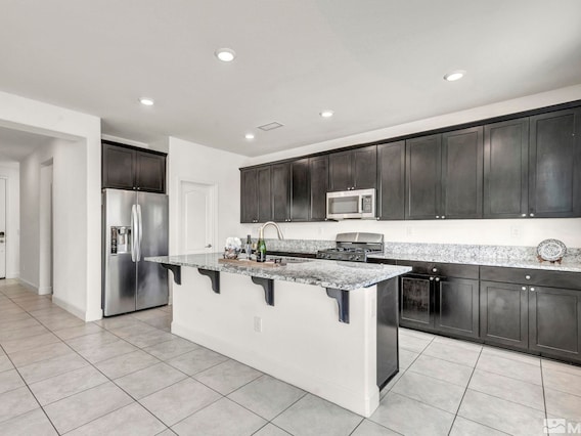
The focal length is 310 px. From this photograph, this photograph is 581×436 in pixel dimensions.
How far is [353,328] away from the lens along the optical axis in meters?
2.13

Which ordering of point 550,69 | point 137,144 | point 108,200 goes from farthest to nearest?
point 137,144, point 108,200, point 550,69

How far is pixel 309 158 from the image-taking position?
5.10 meters

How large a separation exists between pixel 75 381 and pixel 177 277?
133 cm

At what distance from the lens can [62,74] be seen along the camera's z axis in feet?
9.14

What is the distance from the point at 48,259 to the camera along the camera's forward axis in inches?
216

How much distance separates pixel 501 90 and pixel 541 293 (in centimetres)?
208

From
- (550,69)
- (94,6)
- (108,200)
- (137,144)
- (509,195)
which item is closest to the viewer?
(94,6)

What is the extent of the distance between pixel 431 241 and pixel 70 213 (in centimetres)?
511

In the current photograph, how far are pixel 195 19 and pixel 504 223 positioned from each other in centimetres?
378

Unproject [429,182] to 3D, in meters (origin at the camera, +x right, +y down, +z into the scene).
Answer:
(1.74, -0.45, 3.94)

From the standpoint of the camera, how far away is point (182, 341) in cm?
333

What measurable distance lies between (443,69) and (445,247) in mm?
2196

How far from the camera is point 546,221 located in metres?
3.42

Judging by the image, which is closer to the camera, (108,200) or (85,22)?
(85,22)

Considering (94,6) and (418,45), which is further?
(418,45)

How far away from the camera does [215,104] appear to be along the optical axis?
3563 millimetres

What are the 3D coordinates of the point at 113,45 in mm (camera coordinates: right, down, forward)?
(-1408, -1364, 2363)

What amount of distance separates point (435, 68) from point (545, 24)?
76 centimetres

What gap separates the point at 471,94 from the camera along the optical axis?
339 centimetres

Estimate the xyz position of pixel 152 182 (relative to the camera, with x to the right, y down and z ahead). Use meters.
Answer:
(-2.24, -0.57, 4.87)

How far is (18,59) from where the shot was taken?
8.36ft
